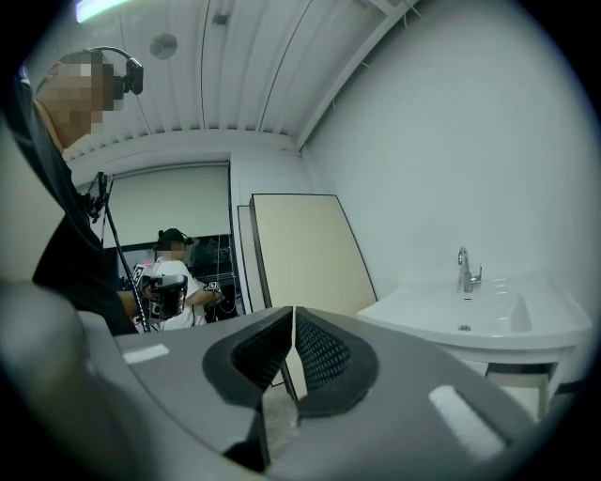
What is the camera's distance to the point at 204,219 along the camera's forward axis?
153.5cm

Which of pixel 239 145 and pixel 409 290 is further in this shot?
pixel 239 145

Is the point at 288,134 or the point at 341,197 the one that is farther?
the point at 288,134

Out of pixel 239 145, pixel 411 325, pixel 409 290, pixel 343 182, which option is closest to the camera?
pixel 411 325

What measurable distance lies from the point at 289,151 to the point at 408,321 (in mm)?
2321

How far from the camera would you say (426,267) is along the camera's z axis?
30.14 inches

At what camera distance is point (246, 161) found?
5.433ft

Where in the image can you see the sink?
[479, 315]

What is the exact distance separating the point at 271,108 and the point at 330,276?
202.0 centimetres

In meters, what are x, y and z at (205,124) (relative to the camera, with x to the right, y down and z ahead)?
(-1.168, -1.444, 1.346)

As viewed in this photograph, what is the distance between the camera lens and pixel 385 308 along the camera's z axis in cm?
69.7

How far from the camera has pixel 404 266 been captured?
923 millimetres

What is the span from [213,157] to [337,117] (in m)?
1.64

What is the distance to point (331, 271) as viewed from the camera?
112.1cm

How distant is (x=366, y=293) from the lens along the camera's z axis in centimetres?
113.7

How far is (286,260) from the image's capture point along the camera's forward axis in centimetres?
104.8

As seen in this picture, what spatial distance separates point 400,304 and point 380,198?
821 mm

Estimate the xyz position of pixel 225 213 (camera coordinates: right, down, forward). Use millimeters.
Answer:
(-876, -294, 1648)
